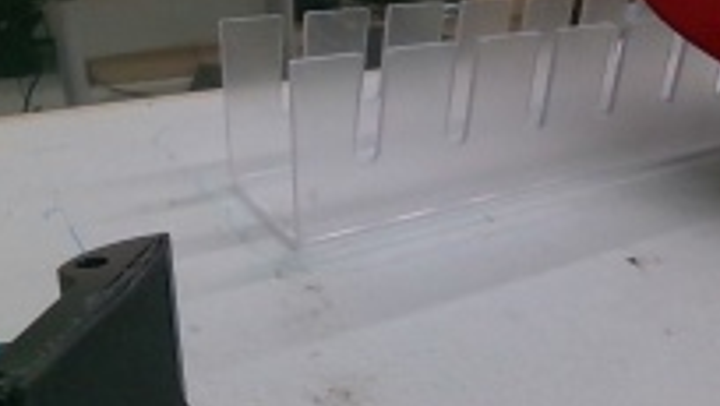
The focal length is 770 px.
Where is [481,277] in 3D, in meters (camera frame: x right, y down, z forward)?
(0.043, 0.026, 0.264)

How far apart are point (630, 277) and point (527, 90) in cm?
8.6

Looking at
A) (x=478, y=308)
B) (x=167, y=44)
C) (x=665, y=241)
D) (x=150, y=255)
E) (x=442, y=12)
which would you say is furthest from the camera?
(x=167, y=44)

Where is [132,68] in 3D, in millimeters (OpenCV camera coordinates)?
(-714, -419, 2476)

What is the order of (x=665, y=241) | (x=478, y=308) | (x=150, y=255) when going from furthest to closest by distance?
(x=665, y=241) → (x=478, y=308) → (x=150, y=255)

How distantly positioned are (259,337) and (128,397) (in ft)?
0.486

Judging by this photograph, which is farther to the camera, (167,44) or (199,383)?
(167,44)

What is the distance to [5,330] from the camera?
235 millimetres

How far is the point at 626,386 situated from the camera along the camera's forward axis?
0.689 feet

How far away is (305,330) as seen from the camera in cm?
23.5

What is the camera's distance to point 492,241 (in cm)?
28.7

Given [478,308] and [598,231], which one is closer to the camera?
[478,308]

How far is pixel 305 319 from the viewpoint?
9.45 inches

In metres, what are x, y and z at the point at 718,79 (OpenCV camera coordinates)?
(0.171, -0.059, 0.359)

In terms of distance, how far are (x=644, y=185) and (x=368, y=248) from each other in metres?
0.135

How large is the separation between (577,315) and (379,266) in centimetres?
7.0

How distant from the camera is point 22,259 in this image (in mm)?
275

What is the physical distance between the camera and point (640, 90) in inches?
13.28

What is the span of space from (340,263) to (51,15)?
1.724m

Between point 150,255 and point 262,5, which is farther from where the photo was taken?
point 262,5

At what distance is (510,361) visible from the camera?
0.726 feet

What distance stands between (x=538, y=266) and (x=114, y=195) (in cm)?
17.4

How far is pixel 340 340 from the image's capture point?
0.231 m
